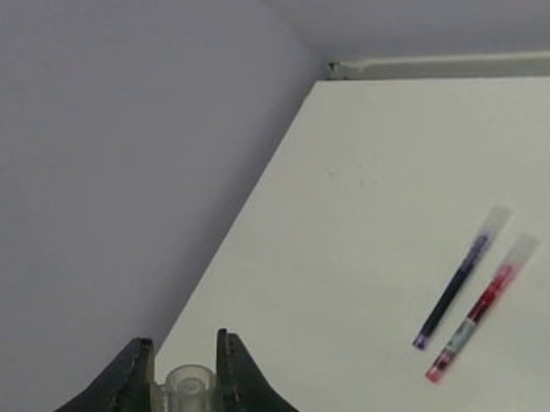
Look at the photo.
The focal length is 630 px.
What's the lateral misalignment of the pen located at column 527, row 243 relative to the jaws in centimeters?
I'd say 26.1 centimeters to the right.
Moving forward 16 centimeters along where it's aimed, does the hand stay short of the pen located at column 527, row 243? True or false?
True
